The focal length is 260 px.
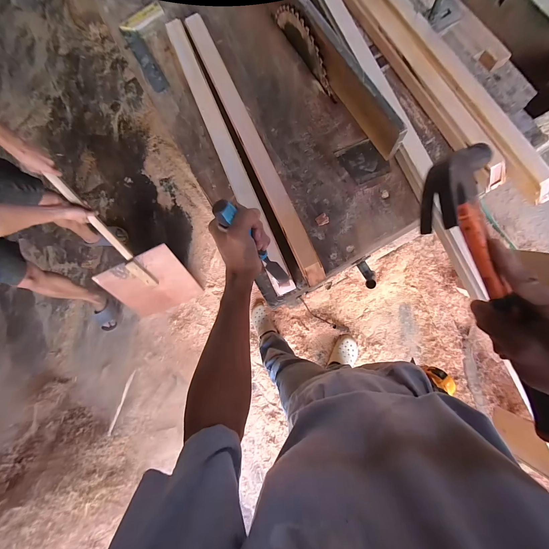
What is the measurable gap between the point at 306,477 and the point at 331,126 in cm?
66.0

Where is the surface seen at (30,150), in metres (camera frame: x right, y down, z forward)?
(-0.737, -0.374, 0.781)

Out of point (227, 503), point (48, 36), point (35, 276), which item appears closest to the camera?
point (227, 503)

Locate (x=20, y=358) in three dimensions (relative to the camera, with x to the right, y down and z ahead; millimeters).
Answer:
(-1316, 433, 1339)

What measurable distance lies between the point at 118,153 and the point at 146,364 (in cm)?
119.1

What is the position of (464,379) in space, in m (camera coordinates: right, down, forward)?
(0.827, 0.456, 1.125)

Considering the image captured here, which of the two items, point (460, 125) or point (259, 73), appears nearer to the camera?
point (460, 125)

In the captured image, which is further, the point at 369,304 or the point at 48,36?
the point at 48,36

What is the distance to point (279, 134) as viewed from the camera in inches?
24.26

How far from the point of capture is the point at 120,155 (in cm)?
148.3

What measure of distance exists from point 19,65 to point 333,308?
2.407m

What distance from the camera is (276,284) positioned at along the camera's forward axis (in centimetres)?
55.3

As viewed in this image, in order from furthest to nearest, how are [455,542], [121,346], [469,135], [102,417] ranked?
[121,346] → [102,417] → [469,135] → [455,542]

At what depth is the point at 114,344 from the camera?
137.7 cm

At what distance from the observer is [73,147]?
4.917 ft

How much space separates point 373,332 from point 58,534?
1550mm

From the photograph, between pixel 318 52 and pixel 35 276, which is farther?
pixel 35 276

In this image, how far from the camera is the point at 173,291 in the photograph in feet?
4.375

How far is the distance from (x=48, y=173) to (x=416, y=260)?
146.6 centimetres

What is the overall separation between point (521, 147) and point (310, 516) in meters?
0.704

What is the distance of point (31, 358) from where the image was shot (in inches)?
55.04

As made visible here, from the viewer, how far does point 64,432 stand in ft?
3.903

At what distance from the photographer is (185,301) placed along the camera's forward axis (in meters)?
1.383
